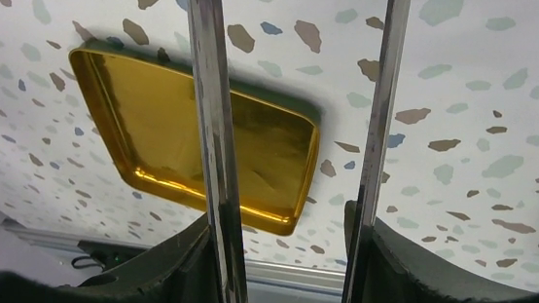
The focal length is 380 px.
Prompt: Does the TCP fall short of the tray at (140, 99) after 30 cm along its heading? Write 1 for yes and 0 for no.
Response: 0

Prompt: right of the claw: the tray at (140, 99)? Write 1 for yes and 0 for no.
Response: 0

